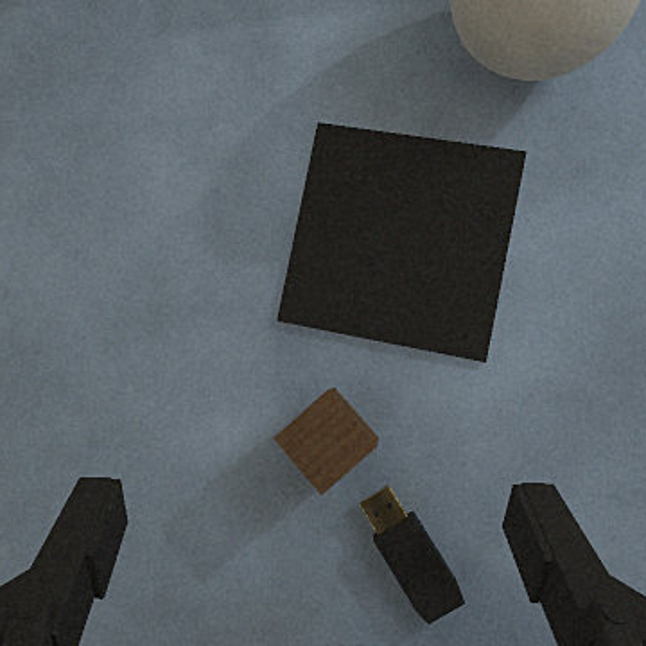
What tool-frame translation puts the tip on the USB stick (cm)? A rough figure will do. Just the number. Positive means left and up and forward.
(-3, -6, 3)
How far forward along the tool axis does the tile at (402, 239) sit relative to the gripper's fingertips (cm)? A rough figure will do. Just the number.
10
tcp to the block at (327, 440) along the approach axis, how far
Give it in cm. A rough figure will do. Just the number.
4
From the jaws, how far left or right is the tile at (402, 239) (cm)? A rough figure will do. Just the number. Use signs: + is left.
-3
Can you see if the point at (512, 313) is left of the fingertips? Answer yes or no.
no
how far is the tile at (402, 239) off the gripper line vertically in the hand cam
Give it in cm. A rough figure will do. Just the number. Use signs: + is up.
3
How deep is the point at (512, 313) relative to the fingertips, in the gripper's pointing direction (cm)? A rough figure will do. Just the number.
8
